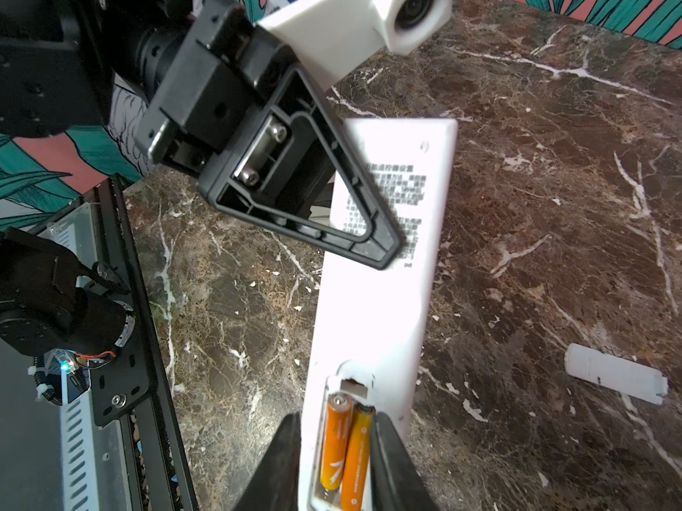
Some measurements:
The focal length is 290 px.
If I push the white battery cover located at column 615, row 374 from its right side, will it move away from the centre or toward the centre of the photo?
Toward the centre
If the white battery cover located at column 615, row 374 were pushed a little toward the left edge of the frame, would it get farther from the centre?
No
